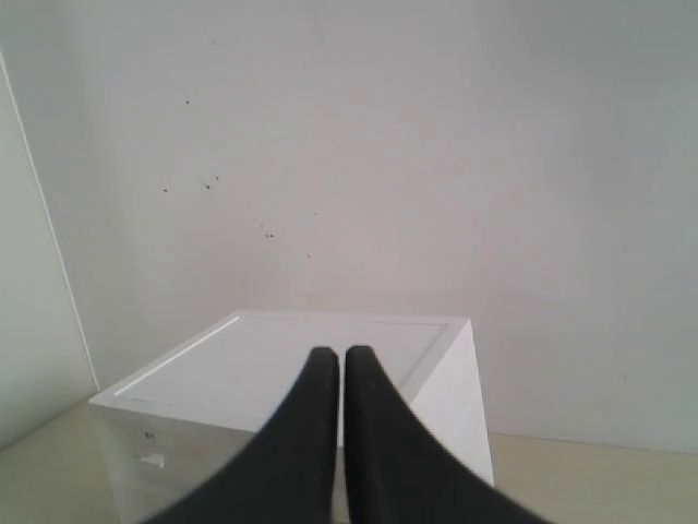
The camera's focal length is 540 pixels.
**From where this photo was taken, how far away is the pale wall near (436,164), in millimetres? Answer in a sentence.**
From where the picture was taken, the pale wall near (436,164) is about 696 millimetres away.

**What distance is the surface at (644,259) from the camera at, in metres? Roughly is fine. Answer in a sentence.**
The depth of the surface at (644,259) is 0.64 metres.

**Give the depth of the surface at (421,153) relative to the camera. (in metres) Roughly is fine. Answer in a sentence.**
The z-distance from the camera to the surface at (421,153) is 0.70 metres.

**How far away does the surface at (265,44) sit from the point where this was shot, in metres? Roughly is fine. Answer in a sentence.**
Looking through the camera, the surface at (265,44) is about 0.74 metres away.

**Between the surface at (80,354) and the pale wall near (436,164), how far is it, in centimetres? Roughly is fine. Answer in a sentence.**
The direct distance between the pale wall near (436,164) and the surface at (80,354) works out to 79 centimetres.

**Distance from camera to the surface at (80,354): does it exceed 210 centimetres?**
nope

